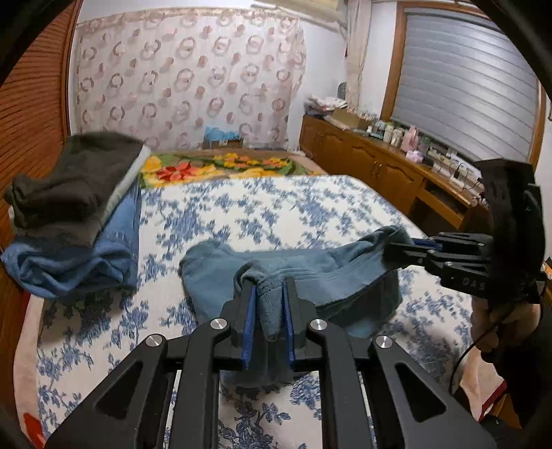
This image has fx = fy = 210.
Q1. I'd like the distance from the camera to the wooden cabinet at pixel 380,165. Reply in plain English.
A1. The image puts the wooden cabinet at pixel 380,165 at a depth of 1.40 meters.

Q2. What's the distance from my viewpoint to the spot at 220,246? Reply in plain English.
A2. In this image, the depth of the spot at 220,246 is roughly 0.25 meters.

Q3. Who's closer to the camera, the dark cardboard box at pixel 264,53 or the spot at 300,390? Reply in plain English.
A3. I don't see any dark cardboard box in this image.

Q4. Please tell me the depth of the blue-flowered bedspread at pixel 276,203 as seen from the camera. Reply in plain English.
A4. The depth of the blue-flowered bedspread at pixel 276,203 is 0.38 meters.

